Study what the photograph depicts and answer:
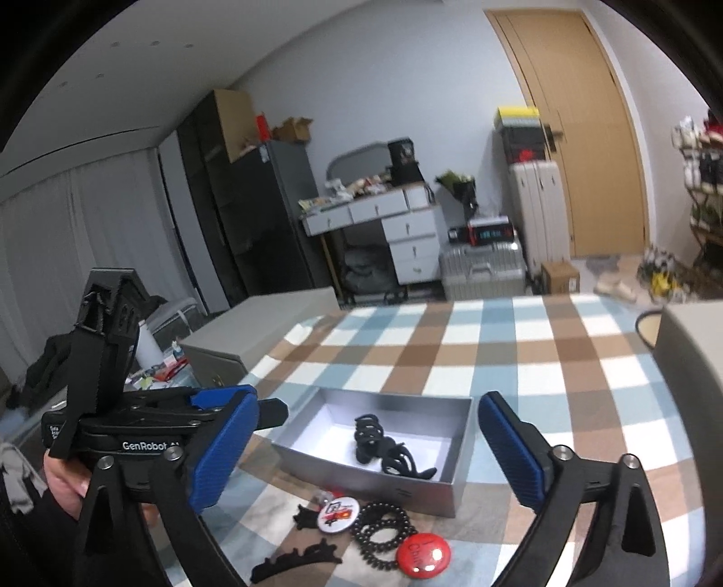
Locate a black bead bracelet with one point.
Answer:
(382, 533)

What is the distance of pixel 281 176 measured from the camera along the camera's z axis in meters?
1.850

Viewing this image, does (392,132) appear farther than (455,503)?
Yes

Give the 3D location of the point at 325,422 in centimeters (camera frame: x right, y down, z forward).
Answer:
(-5.5, 13.5, 32.4)

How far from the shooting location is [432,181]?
187.4 cm

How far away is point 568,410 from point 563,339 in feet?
0.495

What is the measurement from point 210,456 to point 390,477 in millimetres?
159

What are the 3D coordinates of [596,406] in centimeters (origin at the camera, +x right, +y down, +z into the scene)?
(25.7, 10.4, 22.5)

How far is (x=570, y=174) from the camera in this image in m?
1.429

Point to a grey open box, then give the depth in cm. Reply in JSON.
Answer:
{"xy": [456, 489], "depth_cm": 17.5}

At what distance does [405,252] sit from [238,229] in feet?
5.103

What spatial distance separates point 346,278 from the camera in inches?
83.06

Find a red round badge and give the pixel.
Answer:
[422,552]

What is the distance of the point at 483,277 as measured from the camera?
136.8 centimetres

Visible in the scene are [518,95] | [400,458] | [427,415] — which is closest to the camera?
[400,458]

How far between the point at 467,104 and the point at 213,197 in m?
2.354

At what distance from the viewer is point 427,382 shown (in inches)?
14.76

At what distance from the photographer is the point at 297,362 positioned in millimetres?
528

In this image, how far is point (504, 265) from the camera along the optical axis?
1.309 meters

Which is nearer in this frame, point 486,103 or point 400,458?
point 400,458

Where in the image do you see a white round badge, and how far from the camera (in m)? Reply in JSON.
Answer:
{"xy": [337, 508], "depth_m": 0.205}
